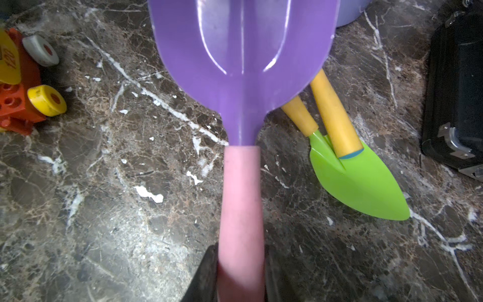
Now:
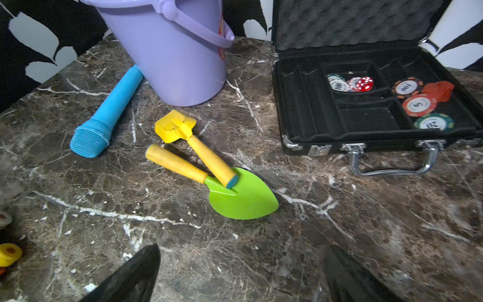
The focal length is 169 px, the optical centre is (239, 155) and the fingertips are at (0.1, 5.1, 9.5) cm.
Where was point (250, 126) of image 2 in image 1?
[382, 91]
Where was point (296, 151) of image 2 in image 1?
[453, 157]
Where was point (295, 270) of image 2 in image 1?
[395, 299]
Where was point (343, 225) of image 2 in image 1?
[470, 278]
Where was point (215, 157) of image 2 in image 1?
[343, 113]
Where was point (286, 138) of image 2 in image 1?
[452, 133]
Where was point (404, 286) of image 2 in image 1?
out of view
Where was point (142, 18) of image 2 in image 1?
out of view
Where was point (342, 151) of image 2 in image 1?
out of view
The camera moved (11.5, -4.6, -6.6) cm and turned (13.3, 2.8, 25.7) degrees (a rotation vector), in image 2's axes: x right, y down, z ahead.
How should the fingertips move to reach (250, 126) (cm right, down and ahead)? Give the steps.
In image 1: (382, 91)
Lens distortion: small
Corrected for the turn = (382, 91) rotated by (-13.3, -2.8, -25.7) degrees = (328, 87)
Shift in x = 328 - 250 = 78 px
Pixels from centre = 328 - 239 = 89 px
Depth = (focal length * move right - pixels from centre * move ahead) / shift = (169 * 11.5 - 89 * (-6.6)) / 78 = (1943.5 - (-587.4)) / 78 = 2530.9 / 78 = 32.4 cm
Right of the camera: about 2.3 cm
Down from the camera: about -5.1 cm
From the fingertips = (right, down, depth) - fingertips = (2.3, -5.1, 32.4) - (0.1, 5.1, 9.5) = (2.2, -10.2, 22.9) cm
Between the fingers? no
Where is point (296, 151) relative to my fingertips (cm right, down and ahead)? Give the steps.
In image 1: (453, 157)
Lens distortion: small
Corrected for the turn = (453, 157) rotated by (-13.3, -2.8, -25.7) degrees = (417, 110)
Shift in x = 417 - 296 = 121 px
Pixels from centre = 417 - 239 = 178 px
Depth = (focal length * move right - pixels from centre * move ahead) / shift = (169 * 11.5 - 178 * (-6.6)) / 121 = (1943.5 - (-1174.8)) / 121 = 3118.3 / 121 = 25.8 cm
Right of the camera = (x - centre x) * depth / focal length = (296 - 239) * 25.8 / 169 = 8.7 cm
Down from the camera = (y - centre y) * depth / focal length = (151 - 155) * 25.8 / 169 = -0.6 cm
From the fingertips = (right, down, depth) - fingertips = (8.7, -0.6, 25.8) - (0.1, 5.1, 9.5) = (8.6, -5.7, 16.3) cm
Between the fingers? no
